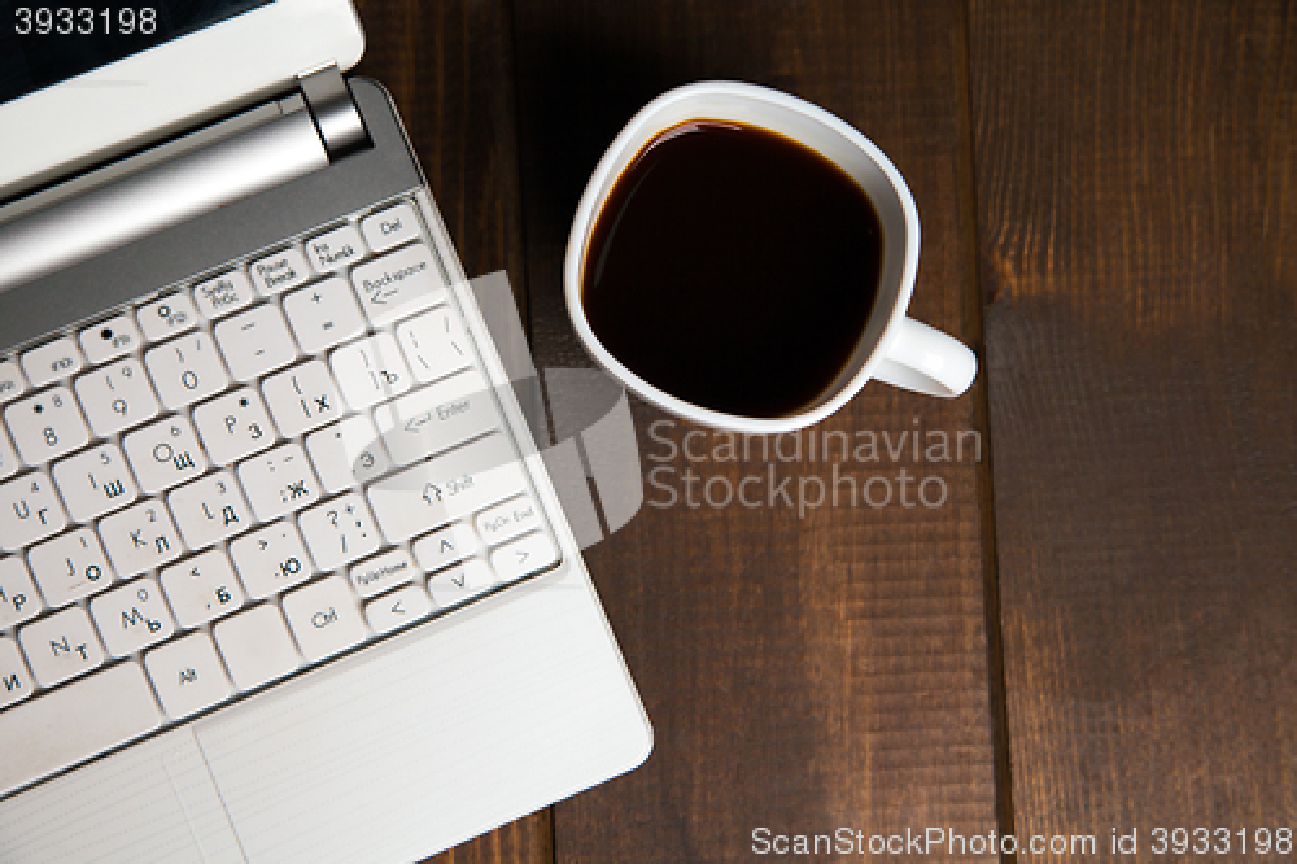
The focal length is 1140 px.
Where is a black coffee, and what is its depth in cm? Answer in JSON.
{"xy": [732, 268], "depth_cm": 28.7}
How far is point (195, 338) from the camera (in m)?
0.274
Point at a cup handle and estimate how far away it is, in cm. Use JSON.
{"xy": [927, 361], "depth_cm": 26.5}
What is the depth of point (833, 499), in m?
0.317
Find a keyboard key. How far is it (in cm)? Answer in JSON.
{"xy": [447, 489], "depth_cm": 27.5}
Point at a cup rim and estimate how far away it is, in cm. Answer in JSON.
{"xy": [597, 201], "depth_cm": 25.4}
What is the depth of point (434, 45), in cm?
31.5
